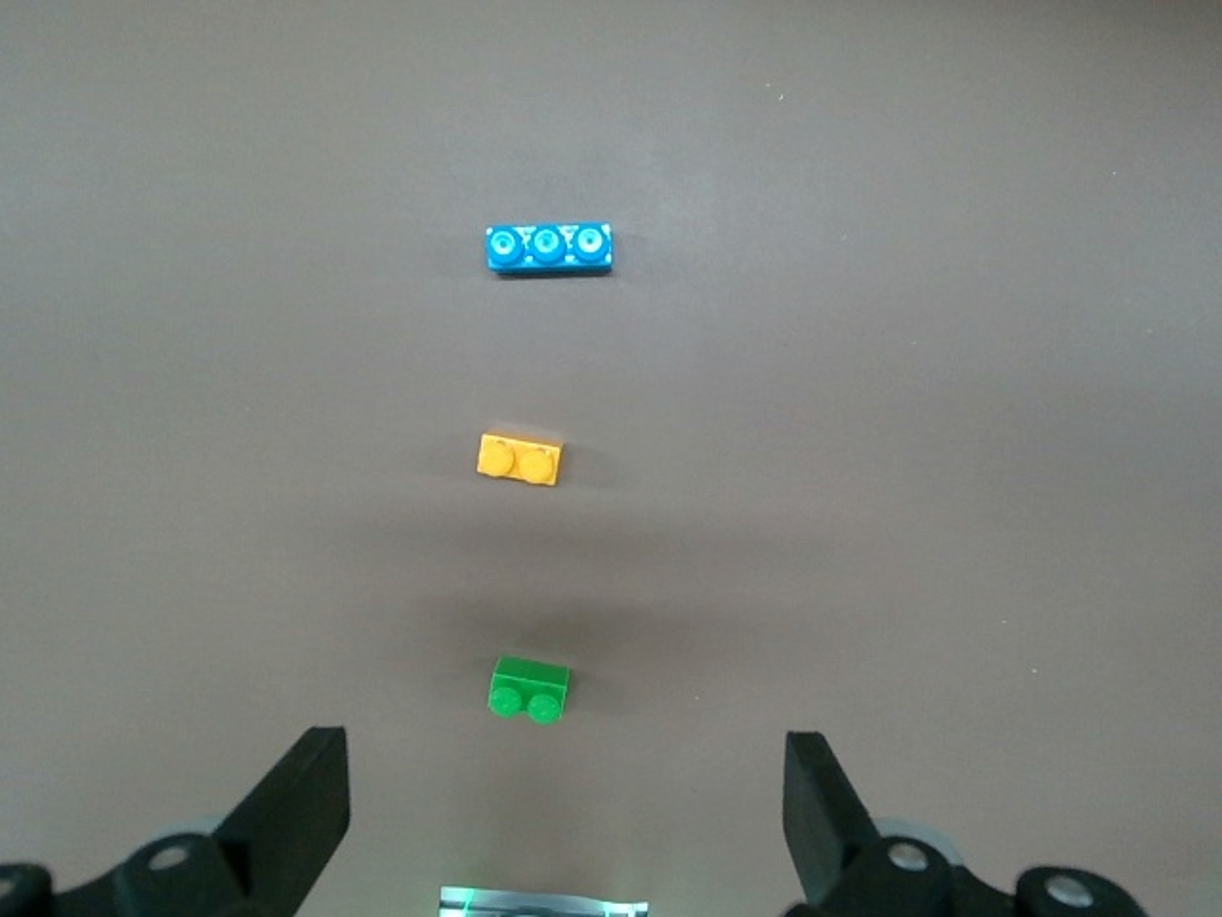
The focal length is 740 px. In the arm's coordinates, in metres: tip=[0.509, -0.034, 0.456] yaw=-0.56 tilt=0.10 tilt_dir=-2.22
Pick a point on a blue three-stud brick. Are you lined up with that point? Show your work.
Blue three-stud brick: at (547, 249)
Where the gripper would land: (609, 435)
Gap right in the picture: about -0.042 m
Gap up in the picture: about 0.147 m
Picture right, in the arm's axes = (cos(yaw), sin(yaw)) = (cos(-0.56), sin(-0.56)) = (0.847, -0.531)
Picture up, in the arm's axes = (-sin(yaw), cos(yaw)) = (0.531, 0.847)
Move = gap right * picture right + gap up * picture up = -0.042 * (0.847, -0.531) + 0.147 * (0.531, 0.847) = (0.042, 0.147) m
New position = tip + move = (0.509, -0.034) + (0.042, 0.147) = (0.551, 0.113) m
Length of the move = sqrt(0.042^2 + 0.147^2) = 0.153 m
Lined up (within 0.02 m)? 0.153 >= 0.02, so no
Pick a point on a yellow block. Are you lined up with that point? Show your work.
Yellow block: at (522, 459)
Where the gripper would land: (609, 435)
Gap right in the picture: about -0.068 m
Gap up in the picture: about -0.011 m
Picture right, in the arm's axes = (cos(yaw), sin(yaw)) = (cos(-0.56), sin(-0.56)) = (0.847, -0.531)
Picture up, in the arm's axes = (-sin(yaw), cos(yaw)) = (0.531, 0.847)
Move = gap right * picture right + gap up * picture up = -0.068 * (0.847, -0.531) + (-0.011) * (0.531, 0.847) = (-0.063, 0.027) m
New position = tip + move = (0.509, -0.034) + (-0.063, 0.027) = (0.446, -0.007) m
Length of the move = sqrt((-0.063)^2 + 0.027^2) = 0.069 m
Lined up (within 0.02 m)? 0.069 >= 0.02, so no
